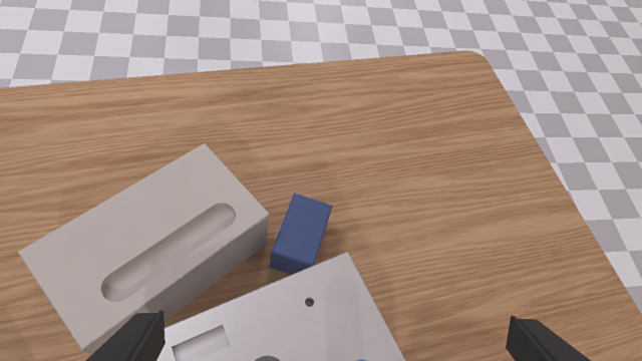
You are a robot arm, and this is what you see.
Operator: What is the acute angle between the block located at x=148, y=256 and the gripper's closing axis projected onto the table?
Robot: Approx. 43 degrees.
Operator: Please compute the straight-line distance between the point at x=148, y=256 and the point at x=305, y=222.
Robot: Approx. 9 cm.
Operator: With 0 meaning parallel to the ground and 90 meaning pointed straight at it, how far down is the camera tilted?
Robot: Approx. 58 degrees.
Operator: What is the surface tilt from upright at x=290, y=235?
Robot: Approx. 90 degrees.
